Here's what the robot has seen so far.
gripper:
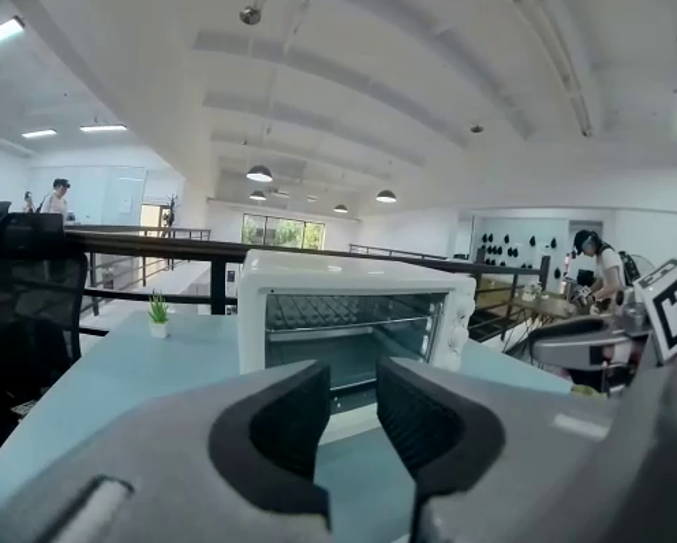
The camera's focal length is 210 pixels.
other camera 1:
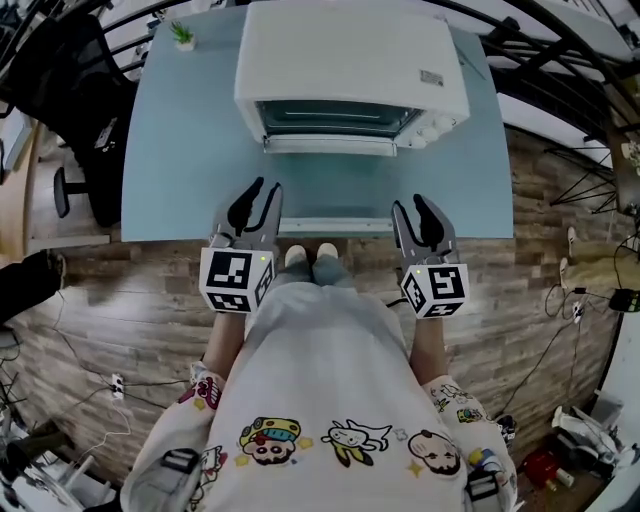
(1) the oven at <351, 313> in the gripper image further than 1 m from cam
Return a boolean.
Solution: false
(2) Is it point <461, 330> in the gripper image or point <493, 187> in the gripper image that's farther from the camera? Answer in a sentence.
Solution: Between point <461, 330> in the gripper image and point <493, 187> in the gripper image, the object deeper in the scene is point <493, 187> in the gripper image.
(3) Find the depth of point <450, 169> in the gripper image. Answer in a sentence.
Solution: The image puts point <450, 169> in the gripper image at a depth of 4.21 m.
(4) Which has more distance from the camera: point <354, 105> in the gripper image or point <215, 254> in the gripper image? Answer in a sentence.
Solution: For point <215, 254> in the gripper image versus point <354, 105> in the gripper image, the deeper object is point <354, 105> in the gripper image.
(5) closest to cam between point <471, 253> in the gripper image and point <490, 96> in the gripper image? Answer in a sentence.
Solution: Of point <471, 253> in the gripper image and point <490, 96> in the gripper image, the shallower in depth is point <490, 96> in the gripper image.
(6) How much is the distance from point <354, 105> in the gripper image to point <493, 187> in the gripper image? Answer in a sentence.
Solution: The vector from point <354, 105> in the gripper image to point <493, 187> in the gripper image has a length of 3.28 m.
